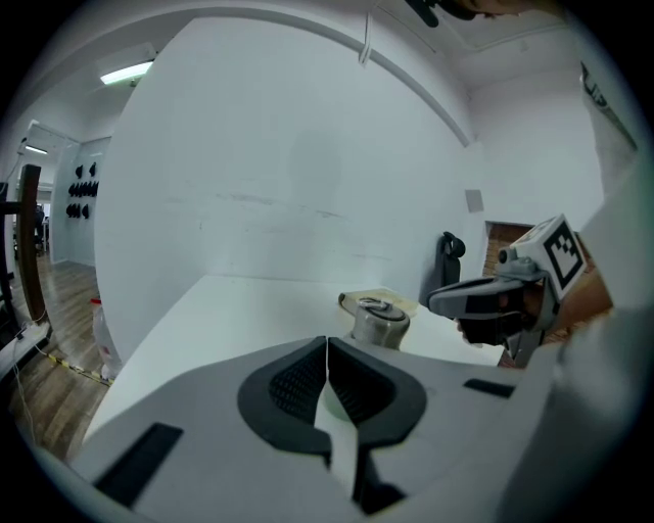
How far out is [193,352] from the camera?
0.566ft

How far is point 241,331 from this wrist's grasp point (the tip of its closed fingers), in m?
0.24

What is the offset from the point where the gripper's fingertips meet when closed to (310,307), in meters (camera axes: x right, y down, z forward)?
(-0.052, 0.072, 0.304)

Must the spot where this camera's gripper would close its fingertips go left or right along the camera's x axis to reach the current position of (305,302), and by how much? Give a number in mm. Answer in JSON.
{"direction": "left", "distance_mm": 69}

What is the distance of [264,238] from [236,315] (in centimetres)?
30.7

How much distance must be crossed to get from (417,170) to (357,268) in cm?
70.2

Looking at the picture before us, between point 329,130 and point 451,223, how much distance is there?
43.96 inches

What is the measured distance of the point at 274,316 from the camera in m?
0.34

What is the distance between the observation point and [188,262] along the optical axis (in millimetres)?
439

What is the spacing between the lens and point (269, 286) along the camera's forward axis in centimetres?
50.1

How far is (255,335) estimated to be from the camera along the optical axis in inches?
10.19

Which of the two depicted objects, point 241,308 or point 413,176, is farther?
point 413,176

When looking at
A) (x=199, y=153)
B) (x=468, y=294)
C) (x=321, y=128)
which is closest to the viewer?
(x=468, y=294)

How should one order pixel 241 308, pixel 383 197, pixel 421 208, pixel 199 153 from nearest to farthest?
pixel 241 308, pixel 199 153, pixel 383 197, pixel 421 208

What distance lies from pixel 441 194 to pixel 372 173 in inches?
26.11

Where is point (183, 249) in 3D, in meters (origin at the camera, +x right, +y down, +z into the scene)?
(-0.497, -0.044, 0.425)

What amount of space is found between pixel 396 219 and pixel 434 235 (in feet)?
1.38

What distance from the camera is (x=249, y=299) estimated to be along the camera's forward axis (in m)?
0.39

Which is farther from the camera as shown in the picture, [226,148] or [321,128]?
[321,128]

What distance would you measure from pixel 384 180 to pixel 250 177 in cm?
60.1

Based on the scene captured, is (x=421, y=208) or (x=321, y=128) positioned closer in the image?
(x=321, y=128)

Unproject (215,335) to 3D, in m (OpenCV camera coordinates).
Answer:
(-0.197, 0.130, 0.225)

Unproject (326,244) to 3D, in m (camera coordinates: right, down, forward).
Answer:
(0.001, -0.073, 0.632)

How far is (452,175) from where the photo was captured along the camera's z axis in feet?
3.06

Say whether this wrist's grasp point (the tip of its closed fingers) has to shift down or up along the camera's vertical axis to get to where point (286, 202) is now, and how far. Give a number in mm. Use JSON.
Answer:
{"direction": "up", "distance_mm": 273}

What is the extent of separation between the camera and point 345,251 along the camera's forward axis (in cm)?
67.5

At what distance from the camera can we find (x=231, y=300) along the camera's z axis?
13.99 inches
